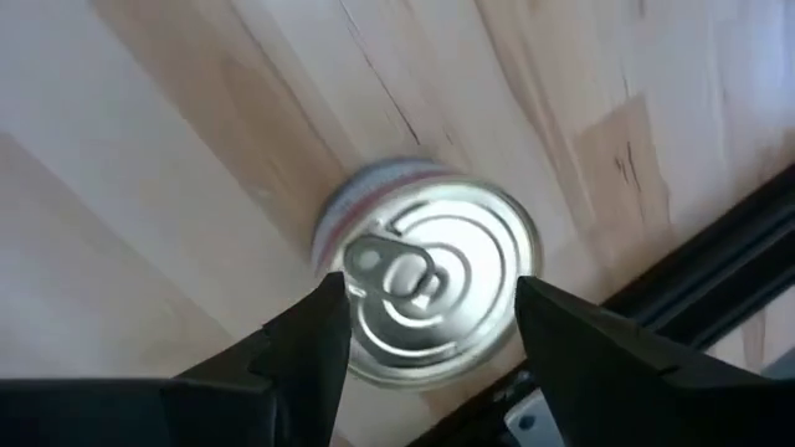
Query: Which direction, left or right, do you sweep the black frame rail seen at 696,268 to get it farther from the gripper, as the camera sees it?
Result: Right
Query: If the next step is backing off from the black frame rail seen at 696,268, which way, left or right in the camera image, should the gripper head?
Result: Left
